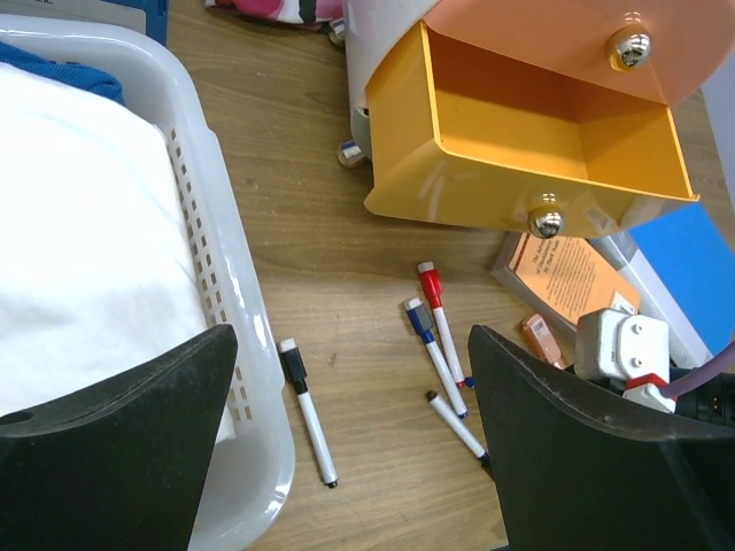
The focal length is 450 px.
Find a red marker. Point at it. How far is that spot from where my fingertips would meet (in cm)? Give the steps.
Where the fingertips would meet: at (351, 337), depth ≈ 14.9 cm
Red marker: at (427, 272), depth ≈ 39.6 cm
Forward = object depth - fingertip depth = 39.6 - 14.9 = 24.7 cm
Right of the fingertips ≈ 5.7 cm
Down from the fingertips ≈ -2.6 cm
Straight-line distance = √(forward² + right² + down²) = √(24.7² + 5.7² + (-2.6)²) = 25.5 cm
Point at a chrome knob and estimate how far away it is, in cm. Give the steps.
Pixel: (544, 220)
Edge pixels: (528, 223), (563, 223)
Size in the image = 563 - 528 = 35 px
True size ≈ 2.1 cm
Depth = focal length × true size / size in the image = 450 × 2.1 / 35 = 27.0 cm
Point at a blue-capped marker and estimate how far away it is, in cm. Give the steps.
Pixel: (417, 312)
Edge pixels: (411, 300), (467, 414)
Size in the image = √((467 - 411)² + (414 - 300)²) = 127 px
True size ≈ 10.9 cm
Depth = focal length × true size / size in the image = 450 × 10.9 / 127 = 38.6 cm
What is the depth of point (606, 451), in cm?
6.5
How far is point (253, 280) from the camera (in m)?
0.232
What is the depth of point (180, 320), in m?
0.225
